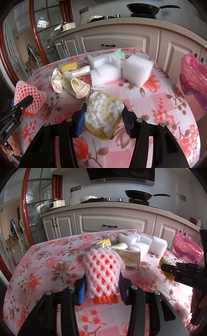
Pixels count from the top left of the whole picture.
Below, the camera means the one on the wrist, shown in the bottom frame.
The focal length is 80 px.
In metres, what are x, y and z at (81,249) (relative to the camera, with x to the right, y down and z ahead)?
(-0.089, -0.014, 0.321)

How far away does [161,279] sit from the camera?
7.15 inches

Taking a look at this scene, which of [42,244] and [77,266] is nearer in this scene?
[77,266]

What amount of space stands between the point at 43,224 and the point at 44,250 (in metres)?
1.043

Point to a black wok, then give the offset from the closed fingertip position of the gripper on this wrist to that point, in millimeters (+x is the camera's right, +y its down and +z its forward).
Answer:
(139, 195), offset (342, -579, 422)

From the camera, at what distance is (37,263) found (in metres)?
0.242

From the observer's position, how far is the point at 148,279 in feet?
0.616

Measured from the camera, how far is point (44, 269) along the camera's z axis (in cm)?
22.0

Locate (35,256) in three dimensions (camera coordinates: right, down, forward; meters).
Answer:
(-0.323, 0.017, 0.280)

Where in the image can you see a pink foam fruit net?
(103, 271)

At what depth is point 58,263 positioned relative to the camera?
24.6cm

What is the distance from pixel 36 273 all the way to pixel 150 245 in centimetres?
44.2

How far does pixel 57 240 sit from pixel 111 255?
42.0 centimetres

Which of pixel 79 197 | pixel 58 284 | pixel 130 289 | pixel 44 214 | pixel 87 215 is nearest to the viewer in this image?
pixel 130 289

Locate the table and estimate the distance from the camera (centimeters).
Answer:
[42, 261], 25.6 centimeters

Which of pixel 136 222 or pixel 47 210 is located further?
pixel 47 210

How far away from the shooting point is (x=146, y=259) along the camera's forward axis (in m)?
0.261

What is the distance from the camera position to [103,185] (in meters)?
0.874

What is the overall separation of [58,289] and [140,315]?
7.59 inches

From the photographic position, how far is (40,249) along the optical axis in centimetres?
33.4
